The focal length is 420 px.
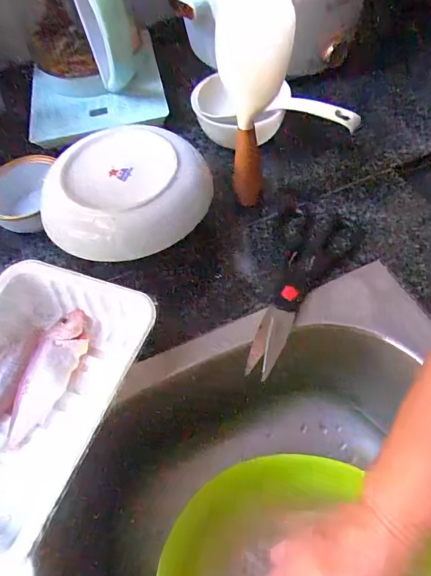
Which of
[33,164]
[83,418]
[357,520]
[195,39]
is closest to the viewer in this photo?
[357,520]

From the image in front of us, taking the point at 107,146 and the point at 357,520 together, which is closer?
the point at 357,520

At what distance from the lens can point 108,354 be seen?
38.8cm

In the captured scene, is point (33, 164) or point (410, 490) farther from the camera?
point (33, 164)

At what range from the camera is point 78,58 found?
58.0 cm

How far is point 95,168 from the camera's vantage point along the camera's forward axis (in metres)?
0.416

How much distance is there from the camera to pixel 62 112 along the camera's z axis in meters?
0.602

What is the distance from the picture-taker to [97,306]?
0.393 meters

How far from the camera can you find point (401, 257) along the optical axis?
435 millimetres

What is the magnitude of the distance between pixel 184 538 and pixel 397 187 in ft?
1.421

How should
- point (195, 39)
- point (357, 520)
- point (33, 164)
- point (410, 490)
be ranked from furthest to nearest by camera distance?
1. point (195, 39)
2. point (33, 164)
3. point (357, 520)
4. point (410, 490)

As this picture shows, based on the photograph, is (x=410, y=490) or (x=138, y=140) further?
(x=138, y=140)

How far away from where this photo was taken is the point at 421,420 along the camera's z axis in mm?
294

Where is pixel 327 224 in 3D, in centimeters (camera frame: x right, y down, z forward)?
(12.3, -6.9, 46.3)

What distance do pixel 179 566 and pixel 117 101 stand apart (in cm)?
55.0

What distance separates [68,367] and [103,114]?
0.350m

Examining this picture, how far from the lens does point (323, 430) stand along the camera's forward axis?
50.1 cm

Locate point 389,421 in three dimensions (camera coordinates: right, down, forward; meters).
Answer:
(0.198, 0.152, 0.484)

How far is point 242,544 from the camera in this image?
402mm

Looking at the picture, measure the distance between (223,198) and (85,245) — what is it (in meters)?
0.157

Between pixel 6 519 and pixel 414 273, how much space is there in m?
0.419

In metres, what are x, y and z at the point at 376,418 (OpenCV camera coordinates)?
(0.185, 0.151, 0.489)

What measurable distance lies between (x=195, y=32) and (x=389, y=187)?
0.341 m
